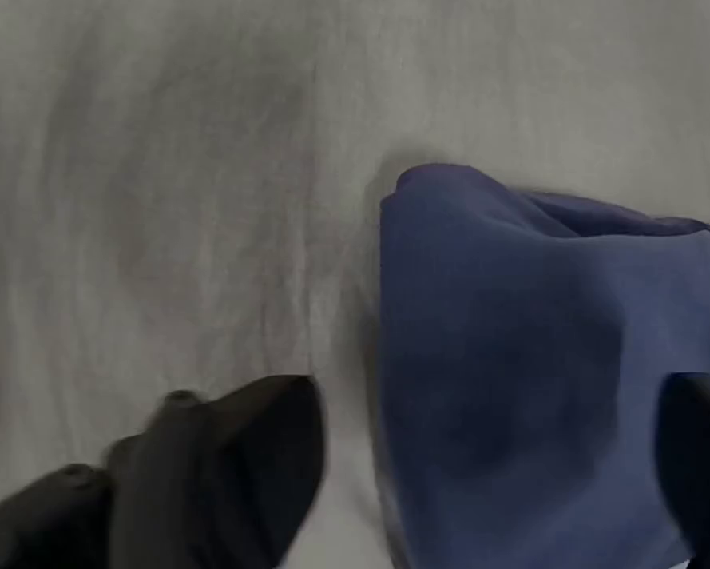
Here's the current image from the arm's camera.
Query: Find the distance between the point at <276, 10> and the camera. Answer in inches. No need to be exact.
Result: 5
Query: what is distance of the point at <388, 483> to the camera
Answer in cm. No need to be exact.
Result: 12
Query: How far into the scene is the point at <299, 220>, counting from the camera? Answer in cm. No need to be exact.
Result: 12
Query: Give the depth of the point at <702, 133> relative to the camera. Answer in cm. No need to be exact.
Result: 20
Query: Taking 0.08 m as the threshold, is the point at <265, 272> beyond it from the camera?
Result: yes
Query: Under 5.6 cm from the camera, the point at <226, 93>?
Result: no
